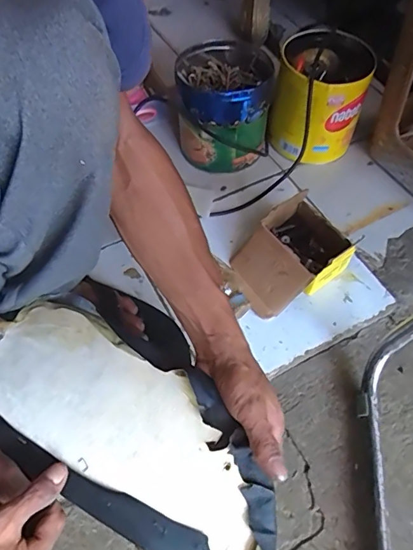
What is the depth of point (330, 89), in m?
0.674
